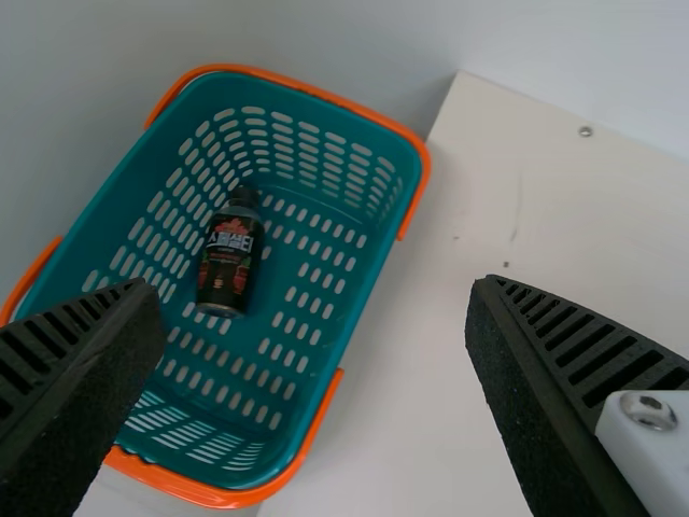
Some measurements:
**Question:** For this image, determine the depth of the spot at column 675, row 295. Roughly is fine. Say it as you would aloud.
**Answer:** Forty-three centimetres.

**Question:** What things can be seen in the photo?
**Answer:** A basket, a dark bottle and gripper jaws

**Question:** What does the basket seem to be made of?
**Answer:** Plastic

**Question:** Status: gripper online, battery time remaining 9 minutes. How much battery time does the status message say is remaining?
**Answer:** 9 minutes

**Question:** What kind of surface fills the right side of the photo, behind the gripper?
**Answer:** It is a plain, whitish flat surface with a few small marks.

